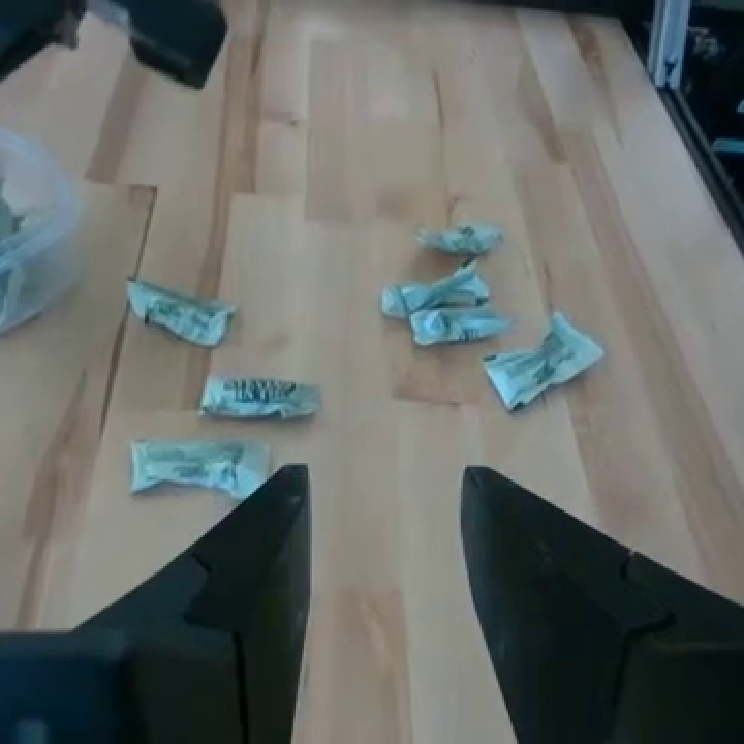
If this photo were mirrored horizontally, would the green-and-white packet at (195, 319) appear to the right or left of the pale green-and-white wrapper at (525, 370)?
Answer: Right
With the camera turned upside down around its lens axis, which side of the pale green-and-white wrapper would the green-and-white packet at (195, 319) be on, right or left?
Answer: Right
